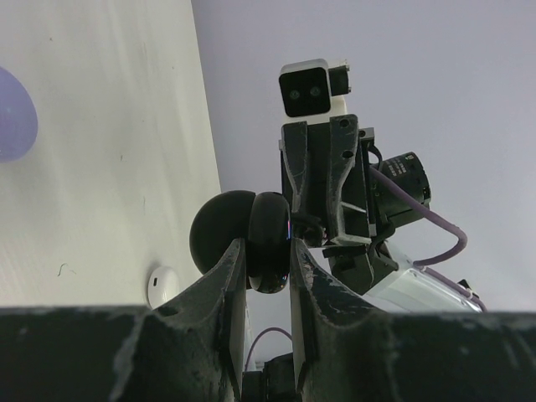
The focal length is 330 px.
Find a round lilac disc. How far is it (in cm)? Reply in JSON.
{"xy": [18, 110], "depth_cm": 16.3}
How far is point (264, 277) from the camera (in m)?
0.138
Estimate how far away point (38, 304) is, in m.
0.189
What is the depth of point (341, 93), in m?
0.285
